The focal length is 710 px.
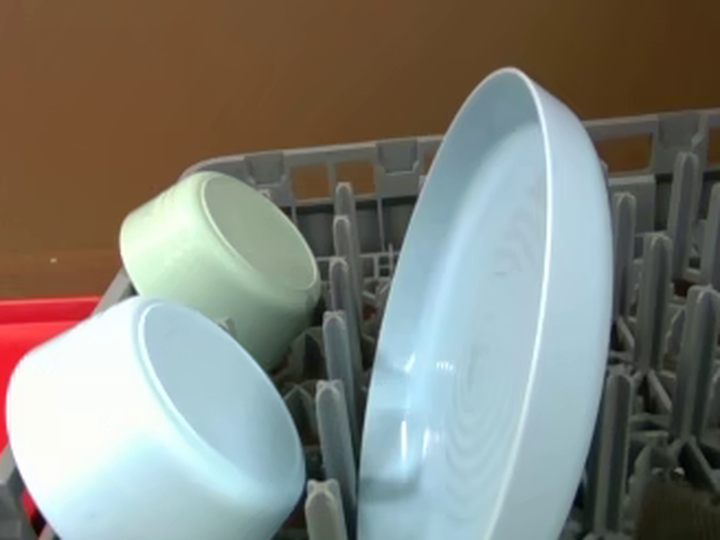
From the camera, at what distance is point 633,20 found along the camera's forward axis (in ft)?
1.875

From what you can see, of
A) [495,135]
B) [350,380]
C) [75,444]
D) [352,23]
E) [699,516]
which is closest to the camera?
[699,516]

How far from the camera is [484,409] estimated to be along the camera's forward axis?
0.262 m

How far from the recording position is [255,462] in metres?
0.249

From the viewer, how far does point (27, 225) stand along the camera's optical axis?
2.082 ft

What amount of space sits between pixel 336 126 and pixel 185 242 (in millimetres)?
283

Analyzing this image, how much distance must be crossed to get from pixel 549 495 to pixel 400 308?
0.170 m

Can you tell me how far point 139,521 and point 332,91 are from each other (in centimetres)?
43.7

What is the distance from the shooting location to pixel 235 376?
0.927 ft

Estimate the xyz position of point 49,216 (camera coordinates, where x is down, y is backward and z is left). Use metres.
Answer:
(-0.049, -0.632, 0.286)

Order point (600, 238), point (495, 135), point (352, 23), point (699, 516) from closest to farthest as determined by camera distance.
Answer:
point (699, 516)
point (600, 238)
point (495, 135)
point (352, 23)

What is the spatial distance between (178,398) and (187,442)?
0.017 m

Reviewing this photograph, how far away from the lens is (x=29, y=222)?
2.078 feet

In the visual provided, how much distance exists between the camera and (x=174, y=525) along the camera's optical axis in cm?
22.3

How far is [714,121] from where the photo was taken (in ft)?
1.614

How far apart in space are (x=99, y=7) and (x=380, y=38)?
0.754 feet

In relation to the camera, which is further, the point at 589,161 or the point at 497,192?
the point at 497,192

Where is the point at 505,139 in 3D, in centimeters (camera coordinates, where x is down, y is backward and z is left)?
(-4.7, -25.7, -5.1)

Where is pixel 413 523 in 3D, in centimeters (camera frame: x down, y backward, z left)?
(9.8, -28.1, -2.0)

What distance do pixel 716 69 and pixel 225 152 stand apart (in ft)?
1.338

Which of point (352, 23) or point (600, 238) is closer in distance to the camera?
point (600, 238)

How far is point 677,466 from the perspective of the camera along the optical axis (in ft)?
1.104

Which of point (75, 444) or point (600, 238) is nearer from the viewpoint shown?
point (600, 238)
